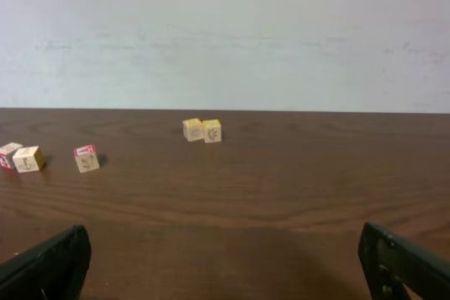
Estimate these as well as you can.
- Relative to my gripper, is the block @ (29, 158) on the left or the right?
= left
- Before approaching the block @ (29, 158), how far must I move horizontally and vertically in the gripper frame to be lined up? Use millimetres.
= left: 286, then down: 112
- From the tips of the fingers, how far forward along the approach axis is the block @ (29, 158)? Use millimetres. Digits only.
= 289
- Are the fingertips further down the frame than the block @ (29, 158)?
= yes
